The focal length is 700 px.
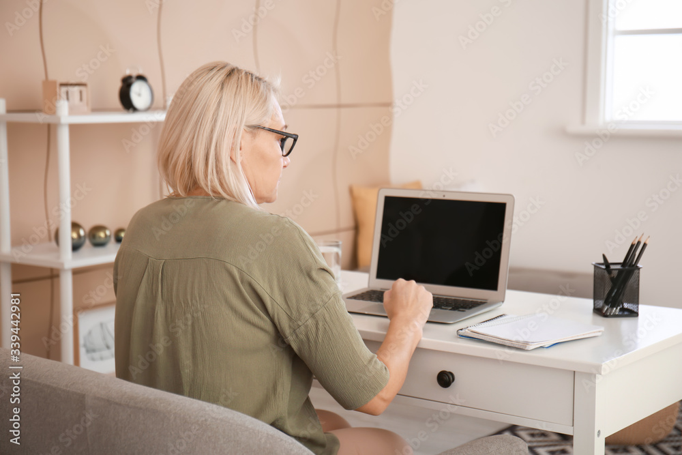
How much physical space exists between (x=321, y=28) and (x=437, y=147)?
0.96 metres

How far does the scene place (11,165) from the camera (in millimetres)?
2561

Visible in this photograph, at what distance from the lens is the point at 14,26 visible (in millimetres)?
2520

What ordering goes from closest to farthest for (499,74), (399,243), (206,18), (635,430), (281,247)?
(281,247) → (399,243) → (635,430) → (206,18) → (499,74)

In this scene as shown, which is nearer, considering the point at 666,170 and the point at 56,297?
the point at 56,297

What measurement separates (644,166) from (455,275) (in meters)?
1.97

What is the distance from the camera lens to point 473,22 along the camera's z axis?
3.84 meters

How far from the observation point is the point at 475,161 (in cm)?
392

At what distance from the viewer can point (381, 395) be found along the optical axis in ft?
4.27

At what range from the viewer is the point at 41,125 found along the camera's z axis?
2629 mm

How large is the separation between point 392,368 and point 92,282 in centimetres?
187

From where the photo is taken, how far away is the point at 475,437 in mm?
2328

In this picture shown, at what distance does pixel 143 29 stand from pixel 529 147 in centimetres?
205

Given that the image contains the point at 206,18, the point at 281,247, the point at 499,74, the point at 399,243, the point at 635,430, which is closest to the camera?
the point at 281,247

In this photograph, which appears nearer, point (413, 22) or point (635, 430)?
point (635, 430)

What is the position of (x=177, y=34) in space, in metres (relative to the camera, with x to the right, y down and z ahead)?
(-0.71, -0.84, 3.04)

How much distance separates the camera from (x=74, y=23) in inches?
105

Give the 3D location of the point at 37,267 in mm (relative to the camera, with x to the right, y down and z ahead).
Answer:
(-1159, 154, 2656)

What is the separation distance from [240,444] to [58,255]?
1749 millimetres

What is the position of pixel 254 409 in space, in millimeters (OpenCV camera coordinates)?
(-154, 325, 1243)

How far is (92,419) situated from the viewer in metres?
0.98

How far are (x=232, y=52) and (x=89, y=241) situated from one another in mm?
1125

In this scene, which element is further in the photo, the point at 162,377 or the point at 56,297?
the point at 56,297
